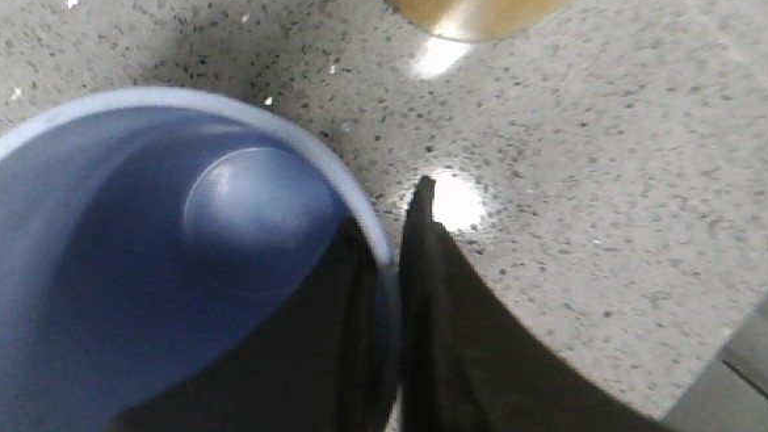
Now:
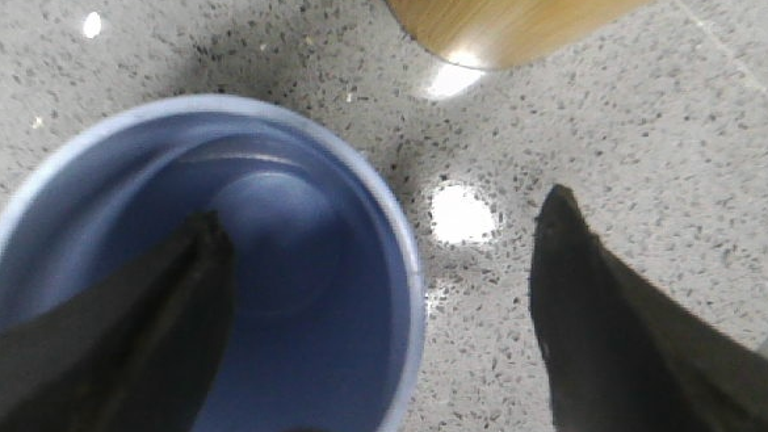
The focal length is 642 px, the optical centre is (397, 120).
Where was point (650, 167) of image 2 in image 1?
[634, 138]
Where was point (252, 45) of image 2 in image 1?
[234, 16]
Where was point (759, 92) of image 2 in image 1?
[742, 64]
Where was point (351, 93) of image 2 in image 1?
[334, 65]
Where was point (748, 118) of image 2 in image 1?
[732, 90]
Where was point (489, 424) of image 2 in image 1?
hidden
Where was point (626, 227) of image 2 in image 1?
[612, 198]
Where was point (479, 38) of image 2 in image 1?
[460, 7]
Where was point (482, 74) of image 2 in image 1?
[465, 46]
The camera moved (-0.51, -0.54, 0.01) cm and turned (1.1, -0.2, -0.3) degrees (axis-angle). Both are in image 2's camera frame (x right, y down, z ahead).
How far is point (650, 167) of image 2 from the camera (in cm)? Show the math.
Same point in image 1: (634, 138)
Lens distortion: small
With the camera's turn undone = (634, 138) rotated by (-1.1, 0.2, 0.3) degrees = (637, 152)
Disparity in y = 152 - 167 = -15 px
Pixels from centre = 152 - 120 = 32 px
Depth = (focal length × move down - pixels from centre × move ahead) / disparity = (642 × (-0.54) - 32 × 0.01) / (-15) = (-346.68 - 0.32) / (-15) = -347 / (-15) = 23.1 cm
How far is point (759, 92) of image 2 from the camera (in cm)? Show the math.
Same point in image 1: (742, 64)
Lens distortion: small
With the camera's turn undone = (742, 64) rotated by (-1.1, 0.2, 0.3) degrees = (745, 78)
Disparity in x = 745 - 759 = -14 px
Pixels from centre = 745 - 397 = 348 px
Depth = (focal length × move right - pixels from centre × move ahead) / disparity = (642 × (-0.51) - 348 × 0.01) / (-14) = (-327.42 - 3.48) / (-14) = -330.9 / (-14) = 23.6 cm
